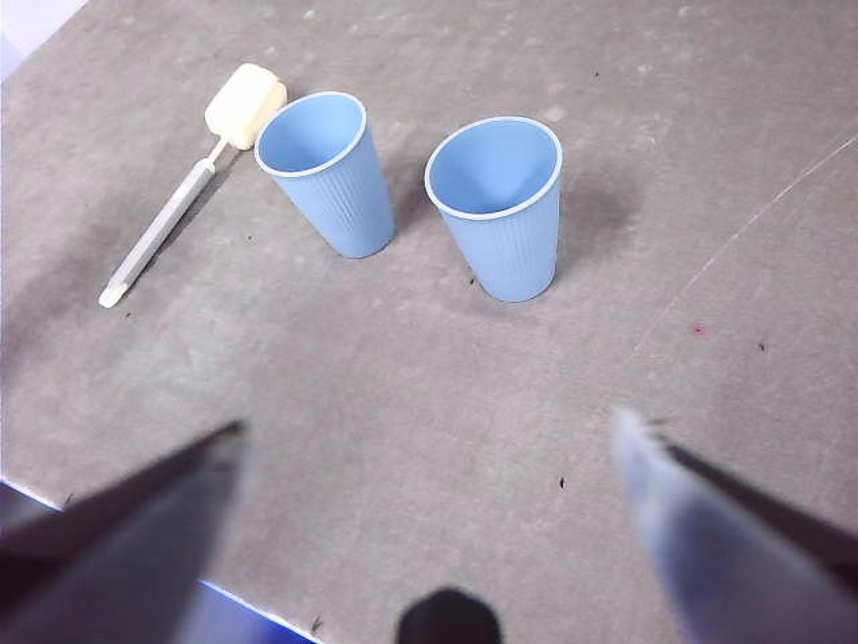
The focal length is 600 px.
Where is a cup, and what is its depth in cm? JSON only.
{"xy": [314, 146], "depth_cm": 46.6}
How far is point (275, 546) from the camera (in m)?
0.382
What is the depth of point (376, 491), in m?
0.385
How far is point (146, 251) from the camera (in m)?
0.549
